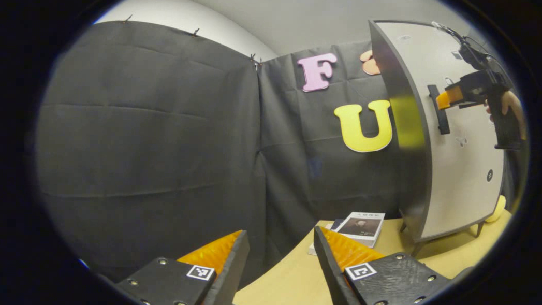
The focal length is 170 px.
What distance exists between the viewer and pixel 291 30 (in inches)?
82.76

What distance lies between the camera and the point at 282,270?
0.481 m

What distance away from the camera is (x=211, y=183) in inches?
33.43

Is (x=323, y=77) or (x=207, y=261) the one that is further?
(x=323, y=77)

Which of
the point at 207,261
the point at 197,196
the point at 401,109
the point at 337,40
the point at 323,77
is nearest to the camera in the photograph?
the point at 207,261

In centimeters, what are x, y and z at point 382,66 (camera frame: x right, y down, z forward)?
(50.4, -45.0, 53.3)

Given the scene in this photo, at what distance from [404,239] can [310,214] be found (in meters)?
0.694

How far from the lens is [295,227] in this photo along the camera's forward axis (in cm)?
111.2

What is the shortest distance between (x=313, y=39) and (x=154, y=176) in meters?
3.277

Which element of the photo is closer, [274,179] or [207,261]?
[207,261]

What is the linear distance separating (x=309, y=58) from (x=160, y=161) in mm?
1314

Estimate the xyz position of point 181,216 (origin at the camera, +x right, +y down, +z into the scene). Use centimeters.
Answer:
(-43.7, 35.0, 66.8)

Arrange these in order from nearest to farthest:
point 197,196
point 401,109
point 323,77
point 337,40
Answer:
point 401,109 < point 197,196 < point 323,77 < point 337,40

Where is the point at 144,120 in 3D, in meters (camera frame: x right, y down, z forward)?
(-0.572, -0.158, 0.575)

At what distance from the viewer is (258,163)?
1.169 m

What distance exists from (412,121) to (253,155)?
0.972 meters

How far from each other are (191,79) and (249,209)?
987 millimetres

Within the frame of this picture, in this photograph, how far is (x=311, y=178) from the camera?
106.8 cm

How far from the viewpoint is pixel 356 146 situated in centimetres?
91.4

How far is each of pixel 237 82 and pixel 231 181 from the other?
805mm

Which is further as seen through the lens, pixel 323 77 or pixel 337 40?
pixel 337 40

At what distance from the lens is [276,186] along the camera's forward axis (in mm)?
1172

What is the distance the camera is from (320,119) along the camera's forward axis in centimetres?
105.5
